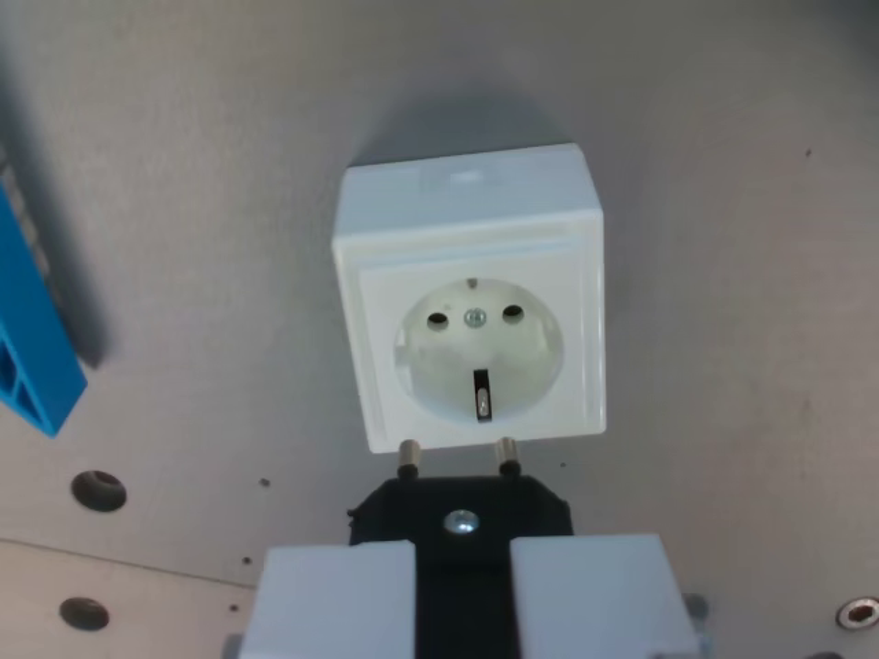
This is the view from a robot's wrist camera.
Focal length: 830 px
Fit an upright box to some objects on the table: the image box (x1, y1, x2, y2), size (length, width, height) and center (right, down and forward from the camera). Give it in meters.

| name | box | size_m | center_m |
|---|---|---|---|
| white power socket | [334, 144, 606, 453] | [0.060, 0.060, 0.050] | [0.009, -0.010, 0.215] |

